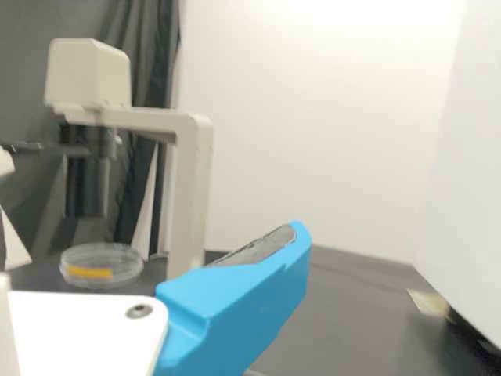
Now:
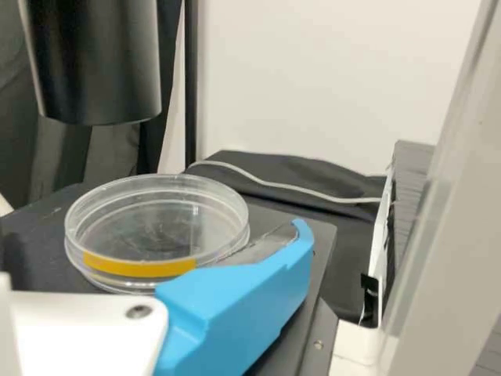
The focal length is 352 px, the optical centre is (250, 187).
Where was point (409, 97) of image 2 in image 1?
[305, 216]
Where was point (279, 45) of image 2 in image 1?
[219, 179]
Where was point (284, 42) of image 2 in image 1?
[223, 177]
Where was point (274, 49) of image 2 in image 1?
[216, 181]
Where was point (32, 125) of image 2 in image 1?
[34, 227]
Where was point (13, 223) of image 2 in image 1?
[35, 262]
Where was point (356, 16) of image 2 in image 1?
[267, 163]
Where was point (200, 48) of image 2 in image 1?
[166, 178]
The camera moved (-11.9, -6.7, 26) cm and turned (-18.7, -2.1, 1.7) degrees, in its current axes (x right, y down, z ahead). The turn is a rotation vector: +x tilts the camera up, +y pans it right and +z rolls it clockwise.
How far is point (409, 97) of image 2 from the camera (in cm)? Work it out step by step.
Same point in image 1: (305, 216)
Lens distortion: small
Corrected for the turn = (305, 216) rotated by (18.7, 2.1, -1.7) degrees = (319, 97)
Disparity in x = 319 - 409 = -90 px
Pixels from centre = 319 - 250 = 69 px
Depth = (focal length * move right - pixels from centre * move ahead) / disparity = (352 * (-11.9) - 69 * 26) / (-90) = (-4188.8 - 1794) / (-90) = -5982.8 / (-90) = 66.5 cm
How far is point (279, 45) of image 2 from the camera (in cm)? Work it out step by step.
Same point in image 1: (219, 179)
Lens distortion: small
Corrected for the turn = (219, 179) rotated by (18.7, 2.1, -1.7) degrees = (229, 60)
Disparity in x = 229 - 279 = -50 px
Pixels from centre = 229 - 250 = -21 px
Depth = (focal length * move right - pixels from centre * move ahead) / disparity = (352 * (-11.9) - (-21) * 26) / (-50) = (-4188.8 - (-546)) / (-50) = -3642.8 / (-50) = 72.9 cm
